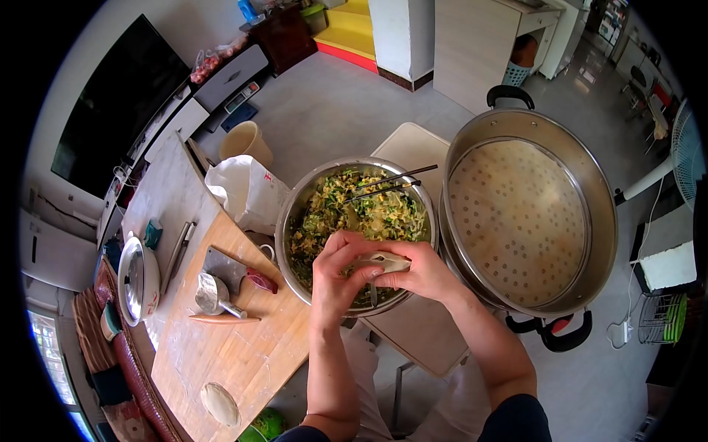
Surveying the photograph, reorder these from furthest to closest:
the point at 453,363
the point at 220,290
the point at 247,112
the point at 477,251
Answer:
the point at 247,112 > the point at 220,290 > the point at 453,363 > the point at 477,251

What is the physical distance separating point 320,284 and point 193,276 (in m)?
0.58

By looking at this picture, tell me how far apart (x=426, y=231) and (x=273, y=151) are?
3.593ft

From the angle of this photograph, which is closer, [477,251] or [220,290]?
[477,251]

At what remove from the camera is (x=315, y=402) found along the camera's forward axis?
0.29 m

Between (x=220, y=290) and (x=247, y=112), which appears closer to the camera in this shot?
(x=220, y=290)

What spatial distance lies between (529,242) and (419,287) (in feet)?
0.72

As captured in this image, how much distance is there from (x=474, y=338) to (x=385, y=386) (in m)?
0.76

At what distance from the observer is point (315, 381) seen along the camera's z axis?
0.981 feet

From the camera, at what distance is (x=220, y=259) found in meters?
0.56

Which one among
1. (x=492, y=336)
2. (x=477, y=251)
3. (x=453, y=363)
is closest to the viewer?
(x=492, y=336)

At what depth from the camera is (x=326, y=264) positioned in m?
0.28

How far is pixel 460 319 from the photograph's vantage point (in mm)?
297

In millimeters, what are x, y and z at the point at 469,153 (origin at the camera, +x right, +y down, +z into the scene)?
(191, -146, 377)

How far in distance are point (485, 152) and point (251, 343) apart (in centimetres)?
69.9

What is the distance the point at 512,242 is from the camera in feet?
1.07

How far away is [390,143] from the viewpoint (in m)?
0.60

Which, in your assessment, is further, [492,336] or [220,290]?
[220,290]

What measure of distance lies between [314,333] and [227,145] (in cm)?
121.5

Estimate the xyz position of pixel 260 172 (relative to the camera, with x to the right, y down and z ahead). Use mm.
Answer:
(-343, -188, 661)

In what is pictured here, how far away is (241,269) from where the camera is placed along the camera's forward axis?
0.53 meters

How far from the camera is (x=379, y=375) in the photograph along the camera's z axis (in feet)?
2.87

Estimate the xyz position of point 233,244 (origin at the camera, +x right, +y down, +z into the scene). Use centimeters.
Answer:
(-38.2, 3.9, 56.9)
